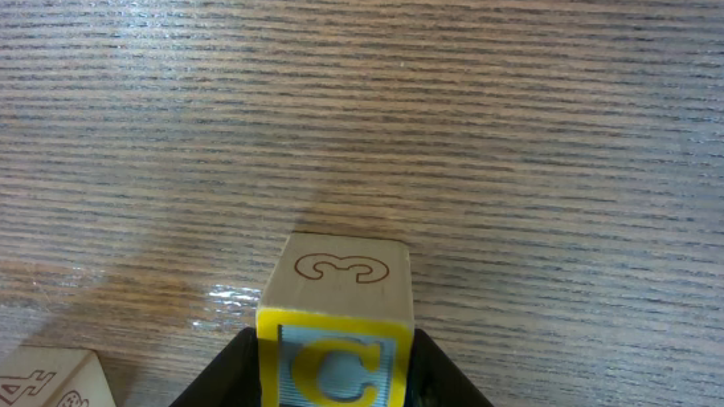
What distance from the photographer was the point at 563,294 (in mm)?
109

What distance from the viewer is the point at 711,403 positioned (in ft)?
0.39

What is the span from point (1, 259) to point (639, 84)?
0.554 ft

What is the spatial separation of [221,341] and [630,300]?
0.357 feet

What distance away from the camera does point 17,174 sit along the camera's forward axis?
4.20 inches

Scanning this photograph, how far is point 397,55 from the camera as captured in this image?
0.09 metres

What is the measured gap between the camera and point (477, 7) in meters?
0.08

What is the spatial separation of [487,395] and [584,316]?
3.5 centimetres

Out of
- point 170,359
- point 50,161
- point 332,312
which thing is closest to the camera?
point 332,312

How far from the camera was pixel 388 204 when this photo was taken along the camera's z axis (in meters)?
0.10

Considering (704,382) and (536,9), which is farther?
(704,382)

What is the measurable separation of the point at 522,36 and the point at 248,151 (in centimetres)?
6.4

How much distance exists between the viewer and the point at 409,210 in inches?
4.06

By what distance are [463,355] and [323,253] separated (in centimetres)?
5.1

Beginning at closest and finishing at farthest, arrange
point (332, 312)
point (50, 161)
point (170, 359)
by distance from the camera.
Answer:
point (332, 312)
point (50, 161)
point (170, 359)

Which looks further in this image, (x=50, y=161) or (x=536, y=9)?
(x=50, y=161)

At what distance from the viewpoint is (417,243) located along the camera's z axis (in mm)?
106

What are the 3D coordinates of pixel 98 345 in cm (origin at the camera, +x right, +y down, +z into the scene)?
(-8.3, 4.4, 13.0)

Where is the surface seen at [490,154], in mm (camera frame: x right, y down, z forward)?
(28, -11, 96)

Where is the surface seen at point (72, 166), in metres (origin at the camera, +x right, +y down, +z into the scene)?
(-0.074, -0.009, 0.104)

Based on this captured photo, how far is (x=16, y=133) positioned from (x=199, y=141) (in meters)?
0.05

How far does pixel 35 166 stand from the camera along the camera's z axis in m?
0.10

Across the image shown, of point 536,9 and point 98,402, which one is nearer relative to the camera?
point 536,9
